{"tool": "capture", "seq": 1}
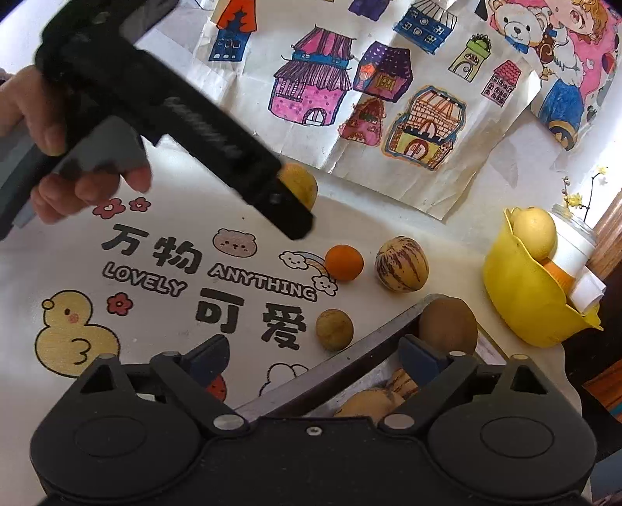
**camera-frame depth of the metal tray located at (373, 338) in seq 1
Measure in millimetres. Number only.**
207

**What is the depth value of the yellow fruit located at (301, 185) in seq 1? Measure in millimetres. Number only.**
254

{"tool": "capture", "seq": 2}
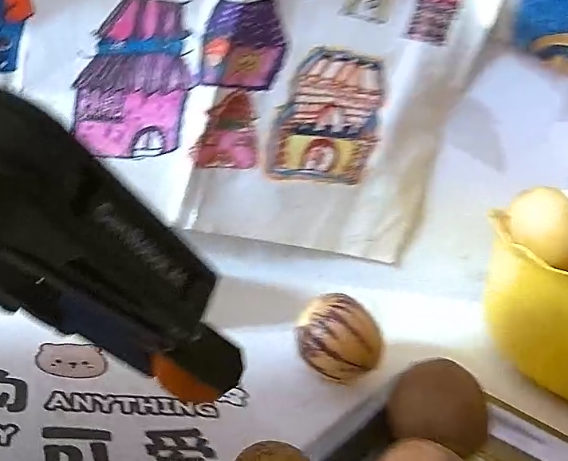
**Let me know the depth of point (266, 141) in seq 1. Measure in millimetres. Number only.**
294

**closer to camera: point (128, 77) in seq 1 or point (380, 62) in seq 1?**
point (128, 77) in seq 1

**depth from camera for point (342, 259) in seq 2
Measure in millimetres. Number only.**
480

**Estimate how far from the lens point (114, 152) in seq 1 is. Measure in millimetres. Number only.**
116

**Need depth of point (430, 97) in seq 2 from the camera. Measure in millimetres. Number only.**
444

